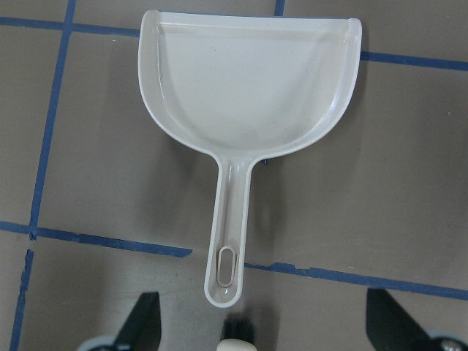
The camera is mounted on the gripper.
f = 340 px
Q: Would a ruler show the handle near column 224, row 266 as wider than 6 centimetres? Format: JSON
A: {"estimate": false}
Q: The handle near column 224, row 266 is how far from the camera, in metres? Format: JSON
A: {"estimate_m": 0.290}
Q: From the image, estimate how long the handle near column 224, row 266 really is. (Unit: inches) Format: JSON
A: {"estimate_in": 5.1}
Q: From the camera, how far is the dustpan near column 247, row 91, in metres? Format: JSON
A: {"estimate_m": 0.378}
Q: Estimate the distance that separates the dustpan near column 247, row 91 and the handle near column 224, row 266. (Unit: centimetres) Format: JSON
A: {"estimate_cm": 19.4}
